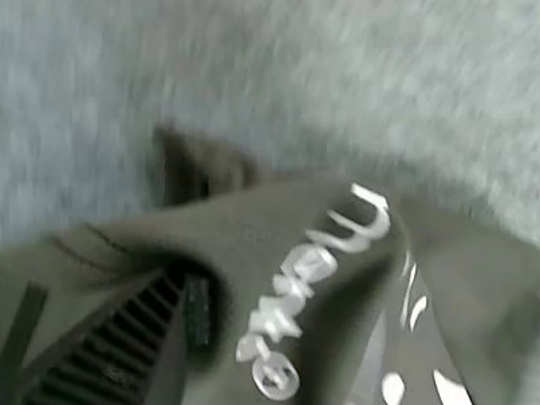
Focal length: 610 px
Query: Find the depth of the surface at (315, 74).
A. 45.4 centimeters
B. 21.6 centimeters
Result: B. 21.6 centimeters
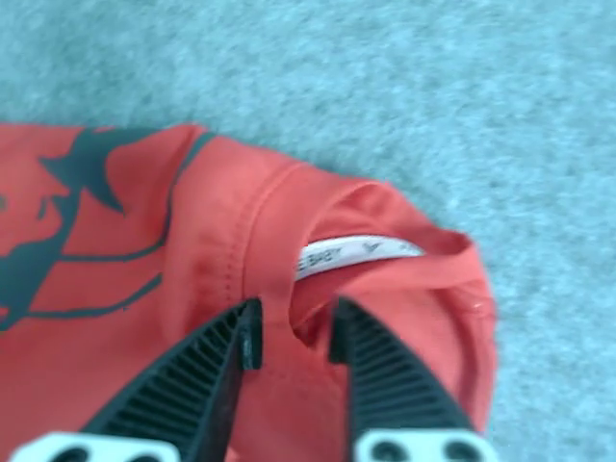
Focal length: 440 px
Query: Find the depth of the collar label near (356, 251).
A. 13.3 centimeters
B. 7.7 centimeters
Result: A. 13.3 centimeters
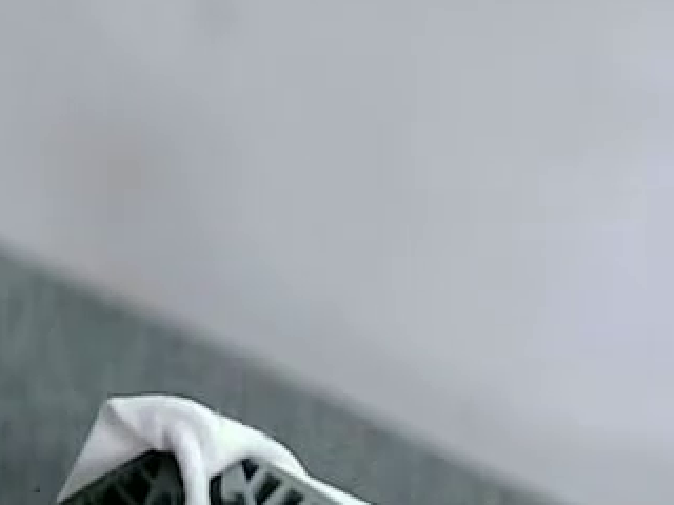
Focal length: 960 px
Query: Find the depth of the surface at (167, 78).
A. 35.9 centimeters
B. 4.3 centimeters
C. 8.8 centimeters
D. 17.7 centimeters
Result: A. 35.9 centimeters
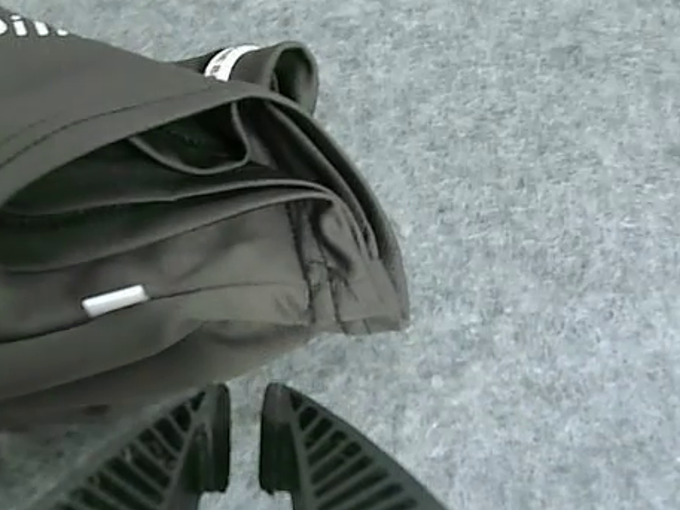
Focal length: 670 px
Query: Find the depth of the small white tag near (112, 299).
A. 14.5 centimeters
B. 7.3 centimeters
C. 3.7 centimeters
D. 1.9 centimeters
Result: A. 14.5 centimeters
